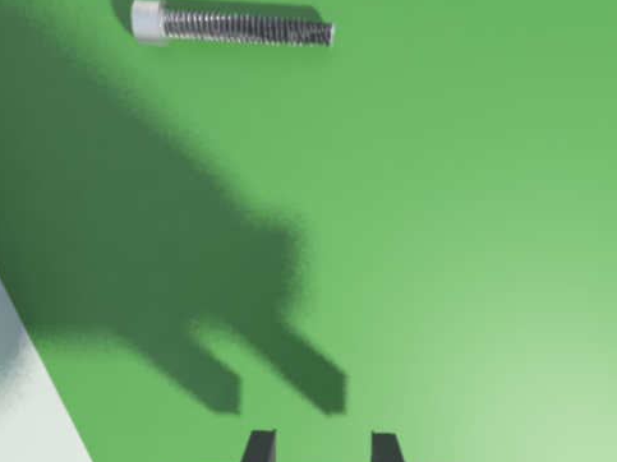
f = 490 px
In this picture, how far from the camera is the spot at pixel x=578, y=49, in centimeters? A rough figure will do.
The camera is 14cm from the spot at pixel x=578, y=49.

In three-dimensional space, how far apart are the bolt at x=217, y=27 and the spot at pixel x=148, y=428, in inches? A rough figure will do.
approx 5in

